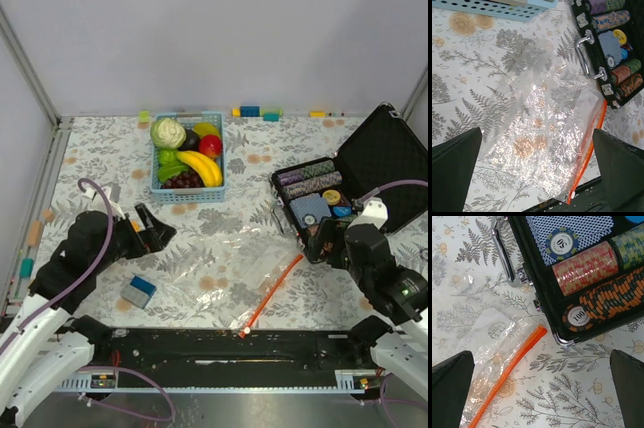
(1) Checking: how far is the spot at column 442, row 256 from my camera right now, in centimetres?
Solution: about 37.2 cm
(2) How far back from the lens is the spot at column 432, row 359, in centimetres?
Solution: about 35.3 cm
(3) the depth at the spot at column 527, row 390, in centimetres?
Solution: about 31.2 cm
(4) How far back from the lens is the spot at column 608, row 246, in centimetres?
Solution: about 26.4 cm
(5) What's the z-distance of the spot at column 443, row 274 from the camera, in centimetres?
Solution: about 36.7 cm
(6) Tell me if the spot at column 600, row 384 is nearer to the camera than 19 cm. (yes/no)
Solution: no
